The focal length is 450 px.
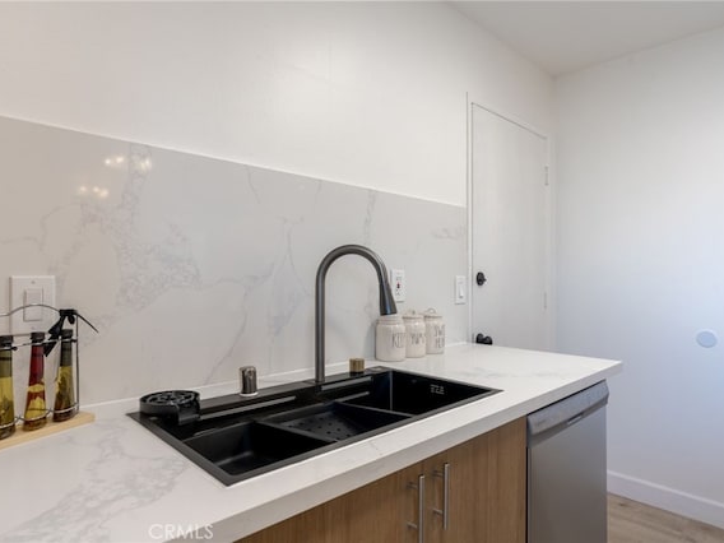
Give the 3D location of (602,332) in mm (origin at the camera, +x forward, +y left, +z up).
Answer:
(2628, -1405, -354)

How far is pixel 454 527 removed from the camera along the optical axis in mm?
940

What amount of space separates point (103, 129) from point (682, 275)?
104 inches

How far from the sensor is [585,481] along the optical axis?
1.40 m

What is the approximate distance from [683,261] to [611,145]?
763 mm

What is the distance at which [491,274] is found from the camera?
2.27m

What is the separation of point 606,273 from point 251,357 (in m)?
2.22

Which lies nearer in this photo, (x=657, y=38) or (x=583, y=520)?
(x=583, y=520)

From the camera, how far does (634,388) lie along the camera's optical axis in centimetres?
251

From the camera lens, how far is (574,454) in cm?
134

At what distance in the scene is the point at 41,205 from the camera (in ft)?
2.99

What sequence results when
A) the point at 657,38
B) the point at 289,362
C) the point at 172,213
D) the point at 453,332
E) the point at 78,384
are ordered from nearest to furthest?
1. the point at 78,384
2. the point at 172,213
3. the point at 289,362
4. the point at 453,332
5. the point at 657,38

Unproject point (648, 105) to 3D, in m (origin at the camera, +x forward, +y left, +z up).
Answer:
(2.47, -1.57, 0.91)

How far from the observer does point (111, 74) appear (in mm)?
1028

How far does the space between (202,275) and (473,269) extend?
1.36 m

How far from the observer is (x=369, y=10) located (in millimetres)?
1643

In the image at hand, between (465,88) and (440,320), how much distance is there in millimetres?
1136

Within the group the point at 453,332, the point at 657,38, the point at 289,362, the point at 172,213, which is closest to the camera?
the point at 172,213

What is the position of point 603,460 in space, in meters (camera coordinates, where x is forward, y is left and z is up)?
(1.52, -0.81, -0.64)

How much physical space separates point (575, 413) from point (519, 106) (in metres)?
1.81

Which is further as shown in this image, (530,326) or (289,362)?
(530,326)

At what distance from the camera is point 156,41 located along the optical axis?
43.4 inches
